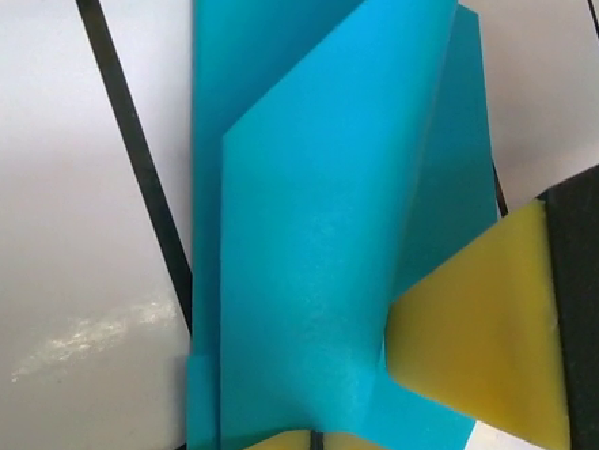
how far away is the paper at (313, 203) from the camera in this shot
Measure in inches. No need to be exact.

4

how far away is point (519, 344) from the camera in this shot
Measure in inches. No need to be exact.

3

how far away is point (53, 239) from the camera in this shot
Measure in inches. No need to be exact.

3

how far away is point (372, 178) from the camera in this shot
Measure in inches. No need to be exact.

4

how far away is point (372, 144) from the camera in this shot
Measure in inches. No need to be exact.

4

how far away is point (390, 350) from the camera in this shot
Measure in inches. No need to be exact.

4

